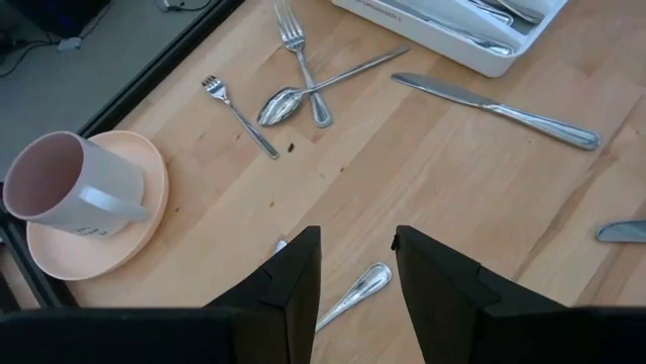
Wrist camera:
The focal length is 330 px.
Which direction should the gripper move sideways to give the spoon handle at [400, 50] a wide berth? Answer in JSON.
Answer:
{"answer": "left"}
Which way must the utensil handle at [581, 138] move to reach the cup, left or right? Answer in JSON.
Answer:
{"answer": "left"}
Along the gripper's pointing axis, does a displacement of 30cm bring the fingertips beyond the plane level with the utensil handle at [581, 138]? Answer in JSON.
Answer:
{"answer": true}
For reaching the cup, does the spoon handle at [400, 50] go up or down in the picture? Answer in JSON.
Answer:
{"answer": "down"}
In the wrist camera image, which vertical direction is the spoon handle at [400, 50] from the utensil handle at [581, 138]? Reply with down or up. Answer in JSON.
Answer:
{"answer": "up"}
